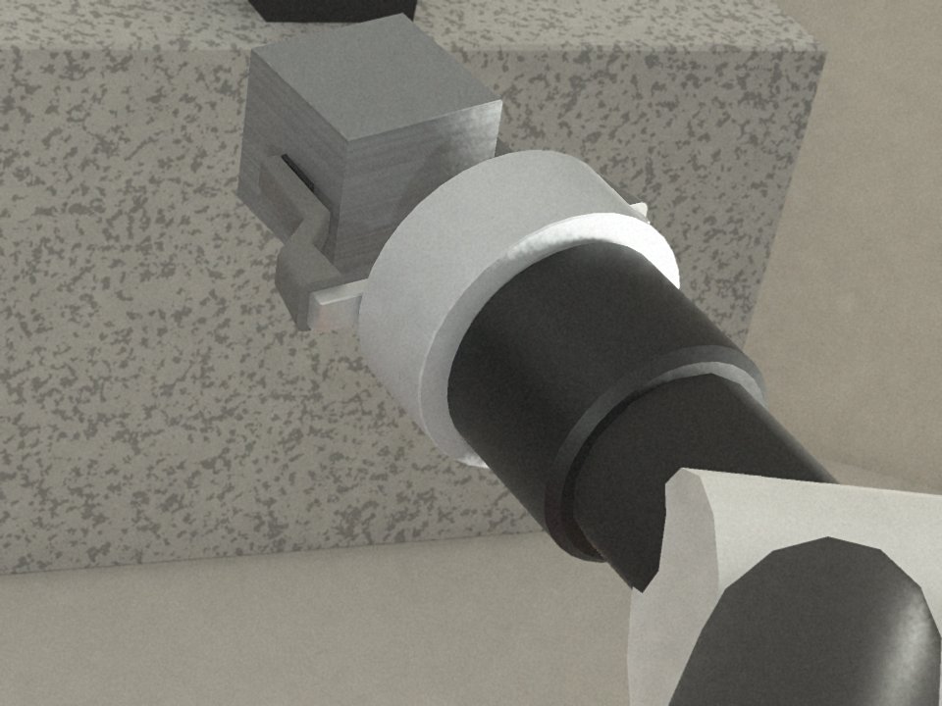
The camera sees the block near (x=363, y=128) at a depth of 84 centimetres.
In the comparison between pixel (x=171, y=524) and pixel (x=454, y=155), the closer to the camera is pixel (x=454, y=155).
Seen from the camera, pixel (x=617, y=612) lies at a depth of 305 centimetres.
